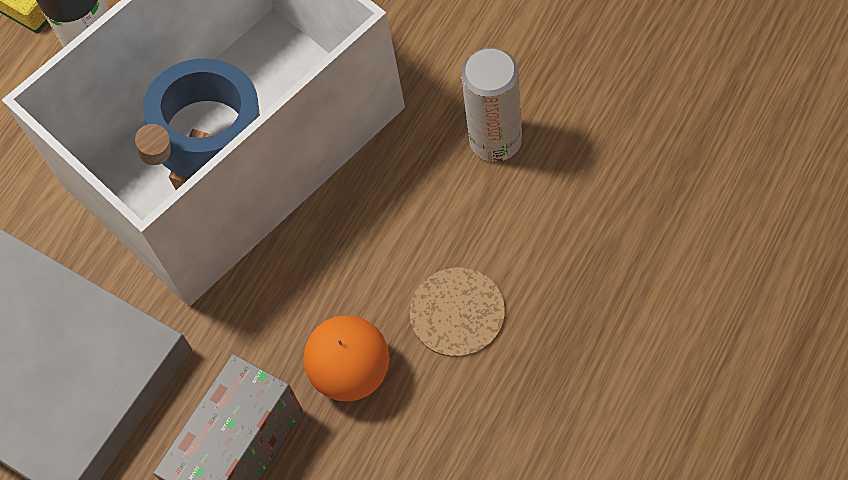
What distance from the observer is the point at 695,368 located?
1281 mm

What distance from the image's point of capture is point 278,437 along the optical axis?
1271 millimetres

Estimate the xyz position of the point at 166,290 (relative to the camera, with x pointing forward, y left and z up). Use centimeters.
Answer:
(136.3, 25.2, -4.9)

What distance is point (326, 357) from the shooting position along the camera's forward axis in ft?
4.08

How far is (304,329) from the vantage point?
133.2 cm

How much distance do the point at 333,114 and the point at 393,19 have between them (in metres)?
0.20

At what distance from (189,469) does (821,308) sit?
1.954 ft

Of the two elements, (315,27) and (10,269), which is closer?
(10,269)

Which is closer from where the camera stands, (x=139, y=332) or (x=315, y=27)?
(x=139, y=332)

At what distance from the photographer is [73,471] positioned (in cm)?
125.0

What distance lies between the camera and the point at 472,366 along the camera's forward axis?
51.22 inches

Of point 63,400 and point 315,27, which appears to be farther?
point 315,27

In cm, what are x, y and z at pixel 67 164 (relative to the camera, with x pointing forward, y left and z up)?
(125.0, 32.0, 6.8)

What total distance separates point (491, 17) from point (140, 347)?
1.650 ft

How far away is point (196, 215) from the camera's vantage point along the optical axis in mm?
1252

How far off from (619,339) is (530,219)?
0.494ft

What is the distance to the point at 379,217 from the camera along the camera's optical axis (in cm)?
137.7
